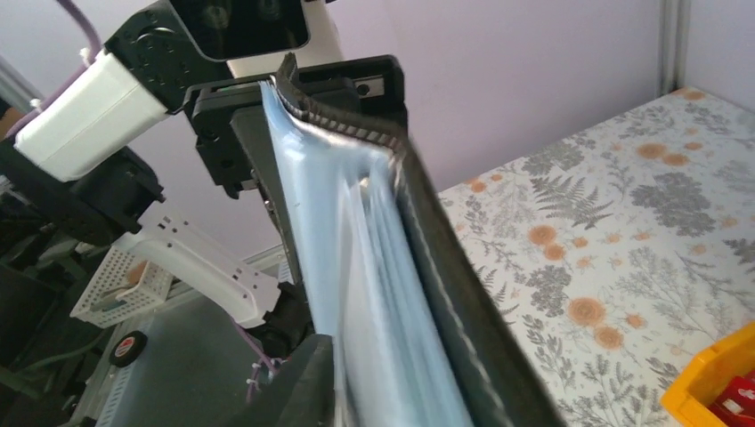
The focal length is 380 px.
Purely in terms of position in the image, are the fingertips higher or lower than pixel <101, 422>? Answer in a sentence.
The fingertips are higher in the image.
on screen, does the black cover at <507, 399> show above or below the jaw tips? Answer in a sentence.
The black cover at <507, 399> appears below the jaw tips in the shot.
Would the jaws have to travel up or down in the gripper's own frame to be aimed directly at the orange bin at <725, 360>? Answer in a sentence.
To aim directly at the orange bin at <725, 360>, the end effector must shift, in its own frame, down.
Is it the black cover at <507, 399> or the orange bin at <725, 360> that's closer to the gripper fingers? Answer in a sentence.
From the fingertips, the nearer of the black cover at <507, 399> and the orange bin at <725, 360> is the black cover.
